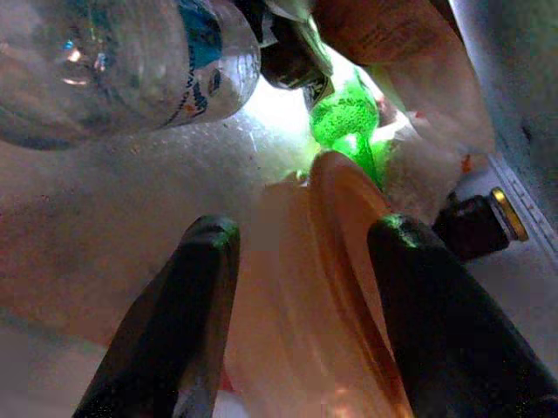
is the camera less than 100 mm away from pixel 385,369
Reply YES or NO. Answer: YES
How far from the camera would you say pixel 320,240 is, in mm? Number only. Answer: 109
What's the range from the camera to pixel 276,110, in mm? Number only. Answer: 287
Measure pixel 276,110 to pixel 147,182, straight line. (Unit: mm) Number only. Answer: 146
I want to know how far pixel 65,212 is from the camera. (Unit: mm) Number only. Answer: 129
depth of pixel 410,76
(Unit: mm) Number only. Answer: 244
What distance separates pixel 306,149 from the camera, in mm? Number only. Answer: 302
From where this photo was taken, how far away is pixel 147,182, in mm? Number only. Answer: 172
